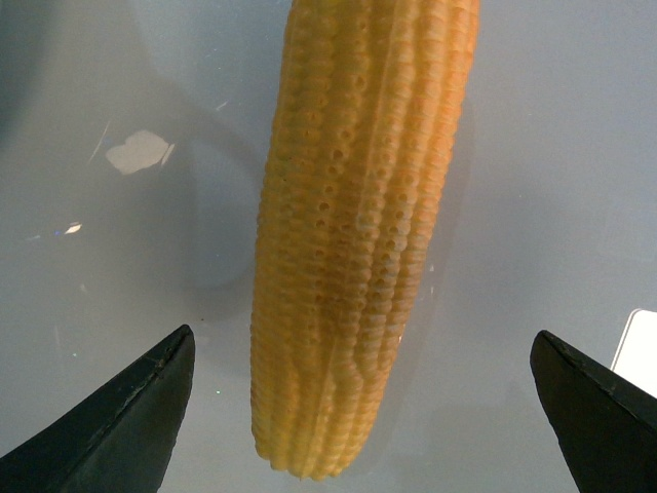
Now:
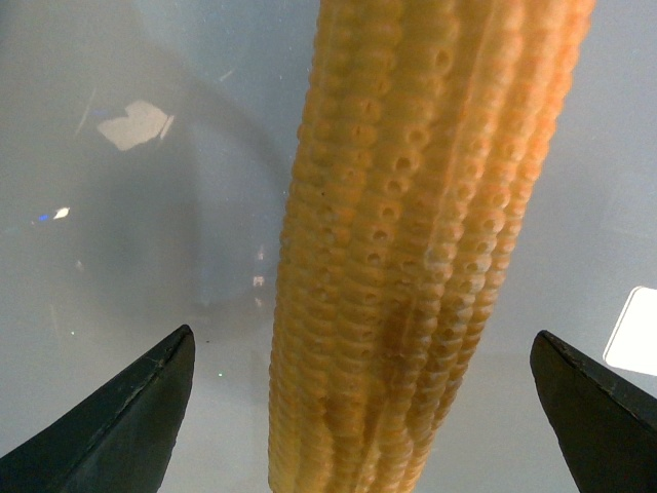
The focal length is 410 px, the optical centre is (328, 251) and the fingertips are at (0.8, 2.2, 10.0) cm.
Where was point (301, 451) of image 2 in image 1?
[274, 388]
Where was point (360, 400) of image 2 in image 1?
[316, 337]
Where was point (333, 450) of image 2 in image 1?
[298, 384]
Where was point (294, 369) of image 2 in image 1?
[267, 318]
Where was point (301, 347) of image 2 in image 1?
[272, 301]
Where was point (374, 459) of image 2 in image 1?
[330, 391]
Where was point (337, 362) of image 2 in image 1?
[298, 307]
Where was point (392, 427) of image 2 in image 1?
[342, 361]
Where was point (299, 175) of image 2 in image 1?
[269, 169]
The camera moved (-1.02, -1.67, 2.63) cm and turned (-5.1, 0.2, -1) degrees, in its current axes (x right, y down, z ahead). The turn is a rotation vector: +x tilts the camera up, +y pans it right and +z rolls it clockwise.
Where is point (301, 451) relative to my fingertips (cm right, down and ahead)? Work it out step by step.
In image 1: (274, 388)
Lens distortion: small
Without the rotation = (274, 388) rotated by (5.1, -0.2, 1) degrees = (272, 348)
Shift in y = 348 − 451 = -103 px
Pixels from centre = 348 − 251 = 97 px
Depth = (focal length × move down − pixels from centre × move ahead) / shift = (410 × (-1.67) − 97 × 2.63) / (-103) = (-684.7 − 255.11) / (-103) = -939.81 / (-103) = 9.1 cm
Right of the camera = (x − centre x) × depth / focal length = (301 − 328) × 9.1 / 410 = -0.6 cm
Down from the camera = (y − centre y) × depth / focal length = (451 − 251) × 9.1 / 410 = 4.4 cm
From the fingertips = (right, down, depth) − fingertips = (-0.6, 4.4, 9.1) − (0.8, 2.2, 10.0) = (-1.4, 2.2, -0.9) cm
Would the fingertips close on that exact spot? maybe
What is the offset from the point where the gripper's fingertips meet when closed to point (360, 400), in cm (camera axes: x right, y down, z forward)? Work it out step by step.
In image 1: (316, 337)
Lens distortion: small
Without the rotation = (316, 337) rotated by (5.1, -0.2, 1) degrees = (314, 299)
Shift in y = 299 − 400 = -101 px
Pixels from centre = 299 − 251 = 48 px
Depth = (focal length × move down − pixels from centre × move ahead) / shift = (410 × (-1.67) − 48 × 2.63) / (-101) = (-684.7 − 126.24) / (-101) = -810.94 / (-101) = 8.0 cm
Right of the camera = (x − centre x) × depth / focal length = (360 − 328) × 8.0 / 410 = 0.6 cm
Down from the camera = (y − centre y) × depth / focal length = (400 − 251) × 8.0 / 410 = 2.9 cm
From the fingertips = (right, down, depth) − fingertips = (0.6, 2.9, 8.0) − (0.8, 2.2, 10.0) = (-0.2, 0.7, -2.0) cm
Would the fingertips close on that exact spot? yes
